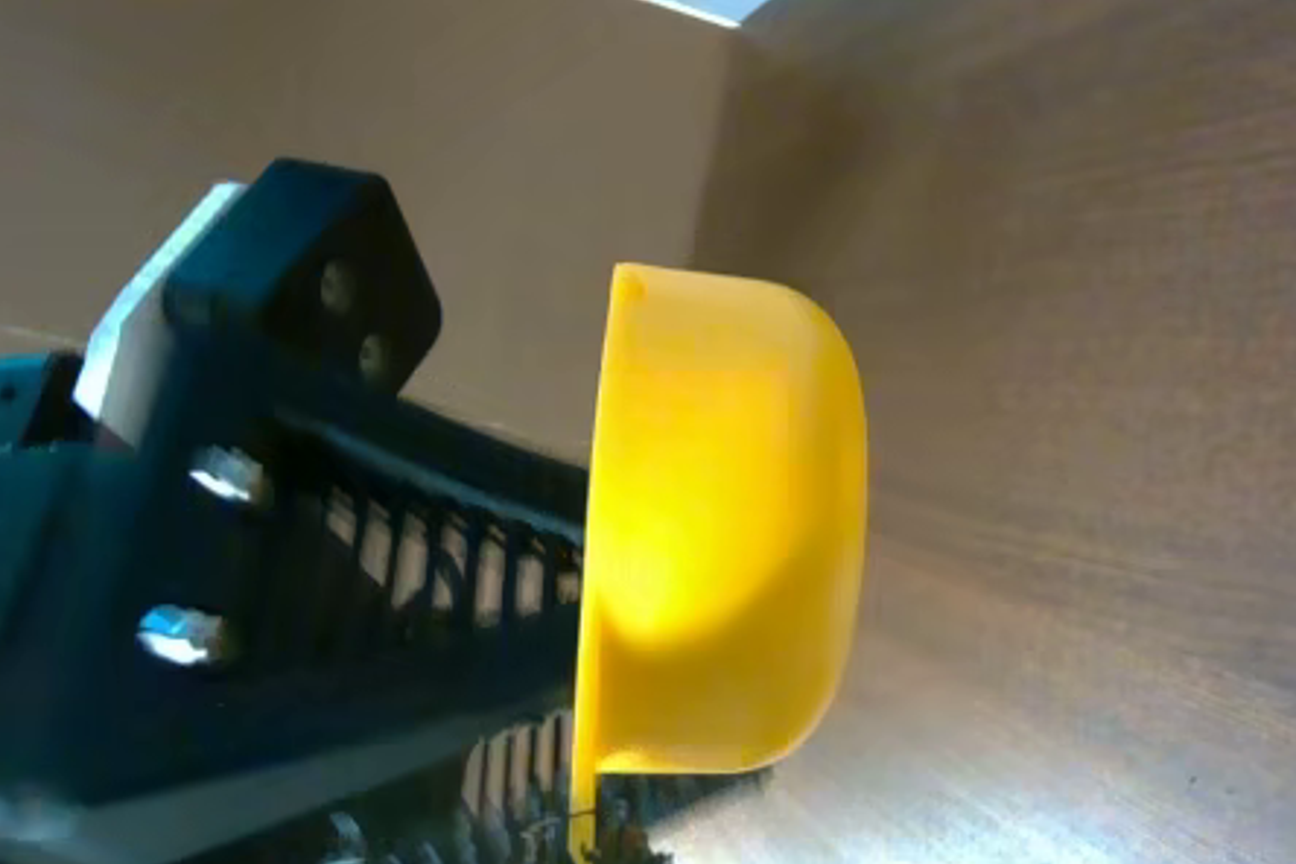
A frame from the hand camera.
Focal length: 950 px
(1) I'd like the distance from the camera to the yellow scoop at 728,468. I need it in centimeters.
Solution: 9.7 cm.
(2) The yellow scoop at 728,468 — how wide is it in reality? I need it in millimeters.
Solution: 29 mm.
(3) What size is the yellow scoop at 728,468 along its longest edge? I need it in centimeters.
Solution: 5.4 cm.
